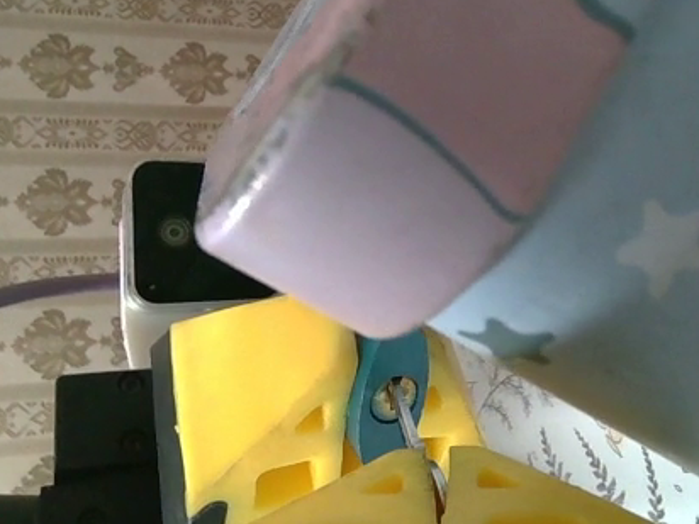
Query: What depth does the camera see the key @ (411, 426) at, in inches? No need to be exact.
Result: approximately 4 inches
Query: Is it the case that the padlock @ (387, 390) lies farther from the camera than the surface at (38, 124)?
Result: no
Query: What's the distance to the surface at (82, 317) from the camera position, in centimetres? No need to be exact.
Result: approximately 70 centimetres
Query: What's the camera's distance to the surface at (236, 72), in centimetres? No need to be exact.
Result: approximately 74 centimetres
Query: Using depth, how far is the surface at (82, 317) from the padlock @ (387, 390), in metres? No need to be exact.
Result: approximately 0.65 metres
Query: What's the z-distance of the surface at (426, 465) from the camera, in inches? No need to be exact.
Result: approximately 3 inches
